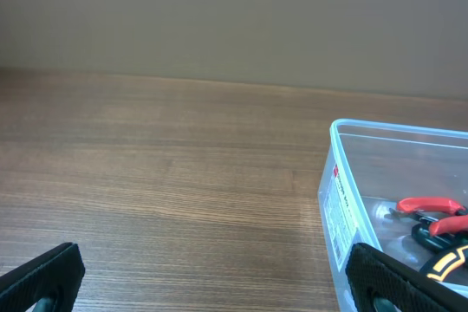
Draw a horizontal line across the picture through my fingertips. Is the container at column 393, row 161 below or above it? above
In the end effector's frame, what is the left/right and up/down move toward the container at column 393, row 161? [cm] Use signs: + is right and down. 19.2, 6.7
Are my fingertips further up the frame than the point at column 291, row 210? no
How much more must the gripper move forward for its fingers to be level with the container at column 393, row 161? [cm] 20.2
